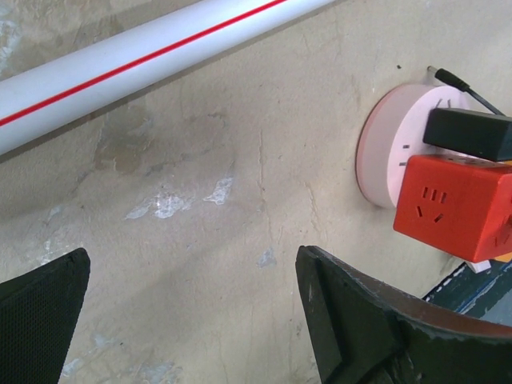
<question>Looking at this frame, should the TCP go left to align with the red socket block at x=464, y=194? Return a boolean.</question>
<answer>False</answer>
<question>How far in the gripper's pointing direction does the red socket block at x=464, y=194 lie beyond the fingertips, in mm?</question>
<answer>64 mm.</answer>
